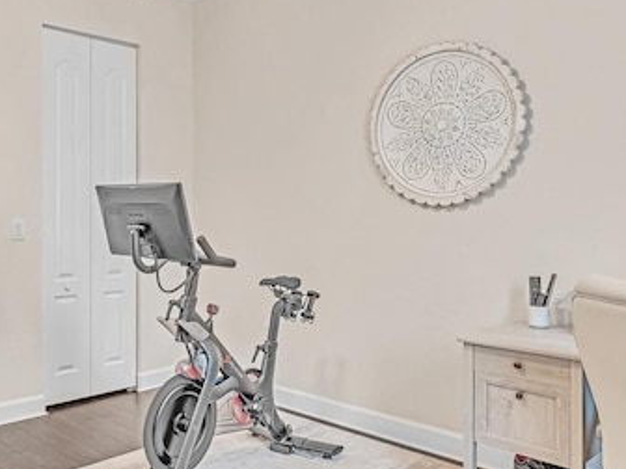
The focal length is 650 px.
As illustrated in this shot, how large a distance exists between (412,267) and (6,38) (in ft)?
8.52

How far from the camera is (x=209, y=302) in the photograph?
15.0ft

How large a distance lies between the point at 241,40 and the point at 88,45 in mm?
997

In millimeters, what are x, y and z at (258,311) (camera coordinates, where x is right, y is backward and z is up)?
(-374, -4289, -516)

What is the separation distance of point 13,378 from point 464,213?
2.66m

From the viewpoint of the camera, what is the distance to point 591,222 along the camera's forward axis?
2.99 meters

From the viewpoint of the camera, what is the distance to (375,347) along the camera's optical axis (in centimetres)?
367

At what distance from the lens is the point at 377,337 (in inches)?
144

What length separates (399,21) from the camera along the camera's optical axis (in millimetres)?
3573

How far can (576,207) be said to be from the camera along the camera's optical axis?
3.03 metres

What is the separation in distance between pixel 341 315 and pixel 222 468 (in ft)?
3.84

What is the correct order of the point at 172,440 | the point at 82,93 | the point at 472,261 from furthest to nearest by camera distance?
the point at 82,93 > the point at 472,261 > the point at 172,440

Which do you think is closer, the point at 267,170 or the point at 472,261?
the point at 472,261

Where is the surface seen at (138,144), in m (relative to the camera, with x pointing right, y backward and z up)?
(-1.20, -4.38, 0.62)

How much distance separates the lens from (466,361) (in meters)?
2.72

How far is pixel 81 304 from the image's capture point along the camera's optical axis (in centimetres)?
403

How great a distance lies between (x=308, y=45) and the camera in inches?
157

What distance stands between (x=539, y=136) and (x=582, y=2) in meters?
0.56

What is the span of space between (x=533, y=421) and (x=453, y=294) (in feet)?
3.02

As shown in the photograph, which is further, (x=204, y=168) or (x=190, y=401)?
(x=204, y=168)

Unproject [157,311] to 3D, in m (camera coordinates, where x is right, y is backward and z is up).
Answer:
(-1.11, -4.50, -0.55)

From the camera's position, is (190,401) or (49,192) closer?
(190,401)

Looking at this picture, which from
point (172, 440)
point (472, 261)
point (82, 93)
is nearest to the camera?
point (172, 440)
